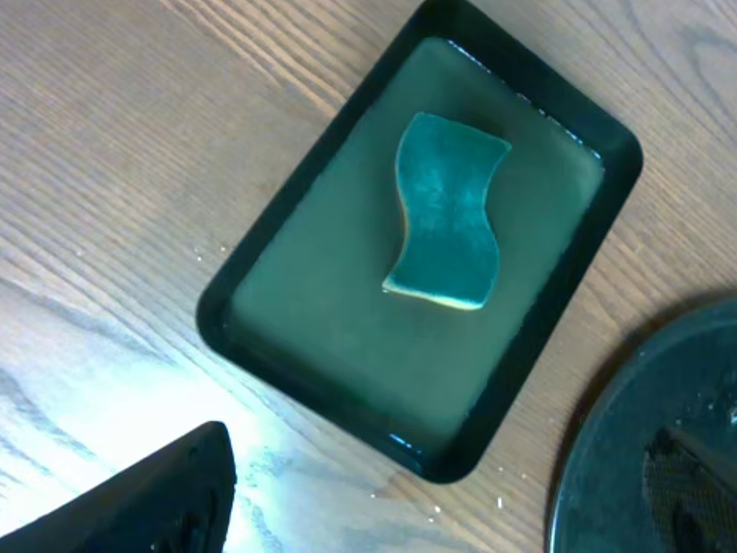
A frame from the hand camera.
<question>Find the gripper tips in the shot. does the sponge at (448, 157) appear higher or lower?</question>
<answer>higher</answer>
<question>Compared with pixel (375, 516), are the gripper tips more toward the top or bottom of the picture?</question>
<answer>top</answer>
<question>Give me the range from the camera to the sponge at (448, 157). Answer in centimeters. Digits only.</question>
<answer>32.5</answer>
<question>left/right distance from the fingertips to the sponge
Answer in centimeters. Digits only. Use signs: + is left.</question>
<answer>-0.5</answer>
